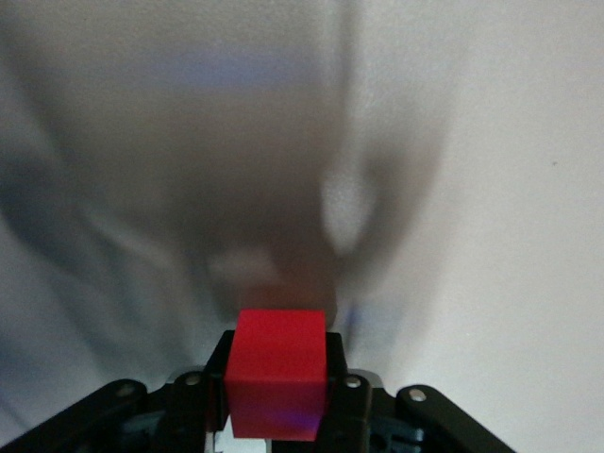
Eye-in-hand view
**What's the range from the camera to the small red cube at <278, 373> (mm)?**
about 121 millimetres

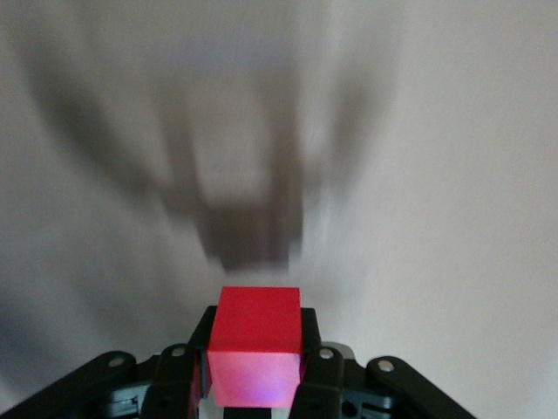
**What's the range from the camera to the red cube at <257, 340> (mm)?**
about 122 millimetres

